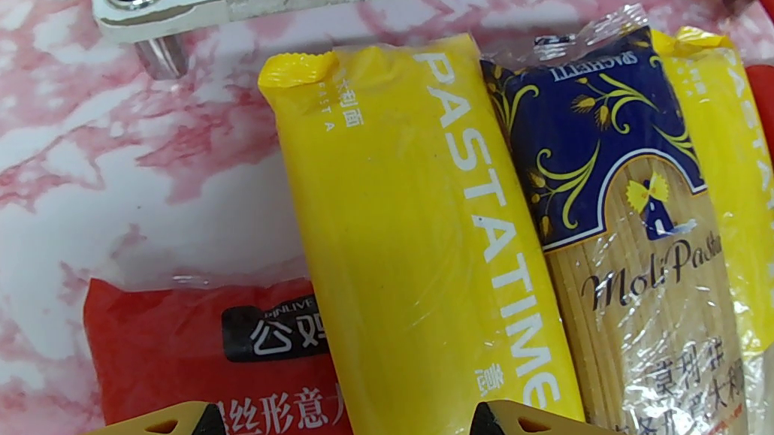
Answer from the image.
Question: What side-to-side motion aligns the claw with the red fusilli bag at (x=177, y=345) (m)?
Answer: 0.050 m left

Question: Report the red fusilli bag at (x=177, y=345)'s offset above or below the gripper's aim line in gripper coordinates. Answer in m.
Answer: 0.042 m down

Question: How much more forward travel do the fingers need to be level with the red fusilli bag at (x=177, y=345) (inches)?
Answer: 2.3 in

